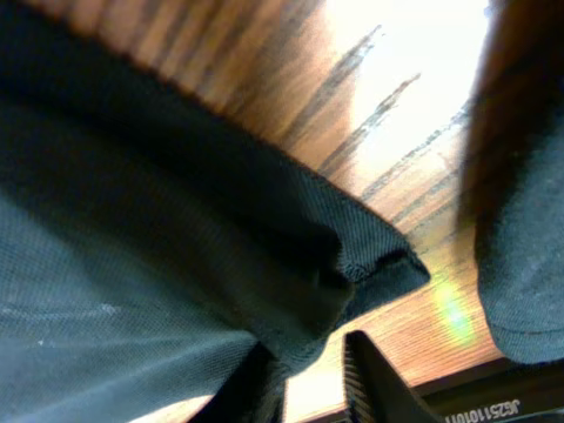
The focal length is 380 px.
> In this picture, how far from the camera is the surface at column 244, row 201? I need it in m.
0.075 m
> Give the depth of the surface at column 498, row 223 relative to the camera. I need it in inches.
2.9 in
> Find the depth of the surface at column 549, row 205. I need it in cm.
6.9 cm
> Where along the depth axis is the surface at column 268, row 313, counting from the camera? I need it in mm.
86 mm
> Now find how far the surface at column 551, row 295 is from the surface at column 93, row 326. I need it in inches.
4.5 in
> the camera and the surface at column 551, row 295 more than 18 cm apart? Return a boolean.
false
